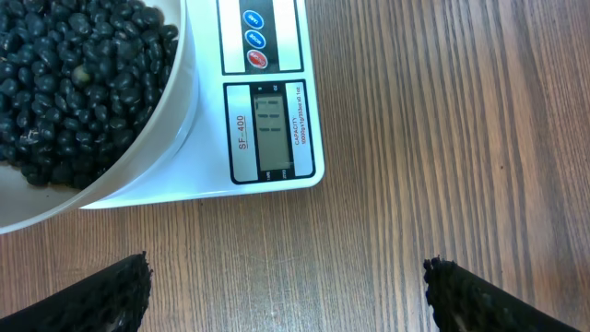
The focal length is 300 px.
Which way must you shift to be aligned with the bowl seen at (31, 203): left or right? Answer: left
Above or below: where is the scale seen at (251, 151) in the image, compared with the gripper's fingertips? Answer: above
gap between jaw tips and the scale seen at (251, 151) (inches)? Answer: approx. 4.6 inches
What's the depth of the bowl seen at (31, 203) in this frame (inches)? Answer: approx. 6.1 inches
